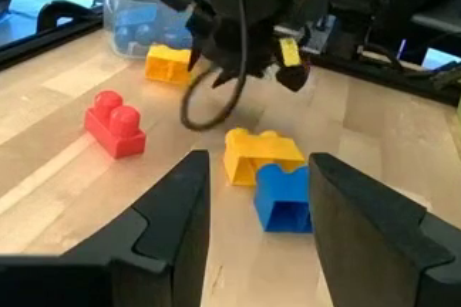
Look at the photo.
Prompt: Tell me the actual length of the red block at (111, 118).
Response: 6.7 centimetres

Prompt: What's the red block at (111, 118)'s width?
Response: 4.5 centimetres

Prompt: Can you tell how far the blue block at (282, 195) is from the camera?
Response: 35.9 centimetres

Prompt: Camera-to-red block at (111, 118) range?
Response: 41.7 centimetres

